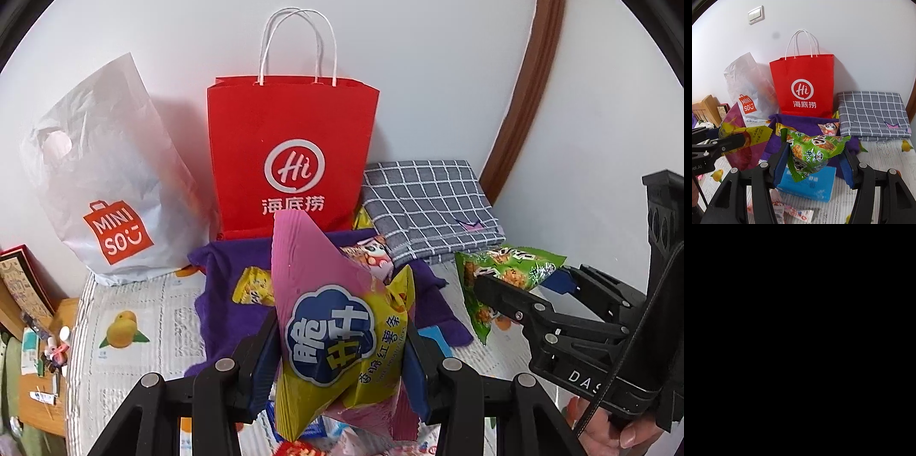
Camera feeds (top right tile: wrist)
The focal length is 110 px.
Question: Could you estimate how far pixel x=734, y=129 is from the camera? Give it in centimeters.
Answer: 12.6 centimeters

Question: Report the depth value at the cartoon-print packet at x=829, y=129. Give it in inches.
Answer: 13.2 inches

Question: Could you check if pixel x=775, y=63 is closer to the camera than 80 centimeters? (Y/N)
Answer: Y

